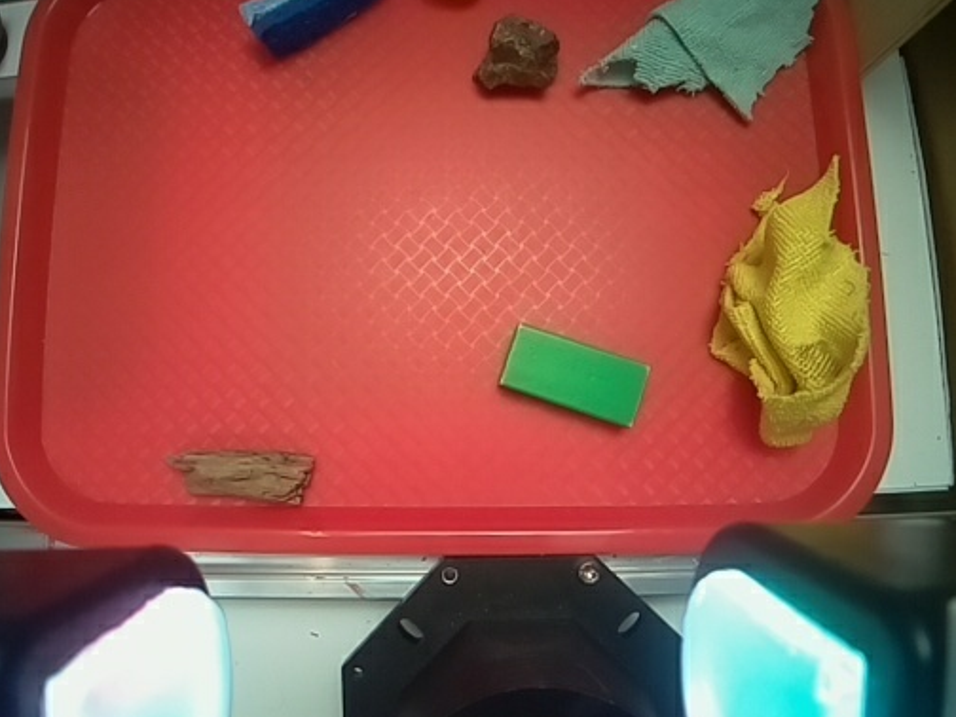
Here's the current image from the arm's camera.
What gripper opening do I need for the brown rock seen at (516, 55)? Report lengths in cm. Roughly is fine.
3
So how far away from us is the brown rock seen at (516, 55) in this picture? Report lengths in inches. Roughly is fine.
12
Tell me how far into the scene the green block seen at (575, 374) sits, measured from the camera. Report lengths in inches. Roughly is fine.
11
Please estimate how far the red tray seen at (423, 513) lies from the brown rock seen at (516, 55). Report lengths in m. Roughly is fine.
0.22
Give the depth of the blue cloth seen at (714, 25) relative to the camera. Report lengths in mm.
286
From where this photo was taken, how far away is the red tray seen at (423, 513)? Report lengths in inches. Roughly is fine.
11
